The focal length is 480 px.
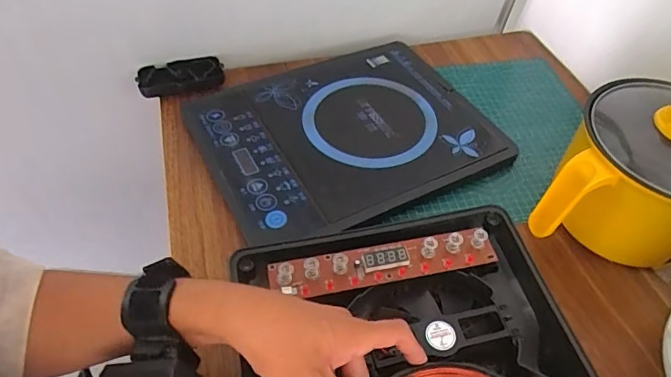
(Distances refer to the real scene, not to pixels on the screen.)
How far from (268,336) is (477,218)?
0.856 feet

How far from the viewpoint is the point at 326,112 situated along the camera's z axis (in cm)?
62.7

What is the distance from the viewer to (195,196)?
0.562 m

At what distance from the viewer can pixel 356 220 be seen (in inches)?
20.16

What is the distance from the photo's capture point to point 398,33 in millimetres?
820

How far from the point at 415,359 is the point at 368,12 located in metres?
0.591

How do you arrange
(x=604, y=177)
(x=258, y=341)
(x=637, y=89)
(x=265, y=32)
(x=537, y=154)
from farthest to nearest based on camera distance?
(x=265, y=32) → (x=537, y=154) → (x=637, y=89) → (x=604, y=177) → (x=258, y=341)

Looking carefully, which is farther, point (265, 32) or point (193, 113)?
point (265, 32)

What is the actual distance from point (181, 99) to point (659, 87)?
0.584 m

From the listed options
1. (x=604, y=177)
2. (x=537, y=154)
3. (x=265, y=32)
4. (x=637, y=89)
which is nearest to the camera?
(x=604, y=177)

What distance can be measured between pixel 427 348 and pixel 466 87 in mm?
428

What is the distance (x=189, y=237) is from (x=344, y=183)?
182 mm

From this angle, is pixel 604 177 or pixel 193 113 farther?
pixel 193 113

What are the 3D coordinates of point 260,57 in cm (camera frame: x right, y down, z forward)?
(-12.5, -21.8, 80.2)

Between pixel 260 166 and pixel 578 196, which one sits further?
pixel 260 166

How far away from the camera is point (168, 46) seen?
27.39 inches

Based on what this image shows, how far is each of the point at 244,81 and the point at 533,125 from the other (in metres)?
0.415

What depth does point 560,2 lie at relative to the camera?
0.768 metres

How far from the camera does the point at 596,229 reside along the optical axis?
474 millimetres

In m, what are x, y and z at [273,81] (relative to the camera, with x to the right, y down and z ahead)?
(-0.086, -0.150, 0.669)

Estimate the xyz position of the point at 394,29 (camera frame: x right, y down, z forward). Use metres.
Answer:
(0.102, -0.273, 0.814)

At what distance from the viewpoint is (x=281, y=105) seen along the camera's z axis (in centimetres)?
64.5

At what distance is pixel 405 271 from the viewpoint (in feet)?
1.427
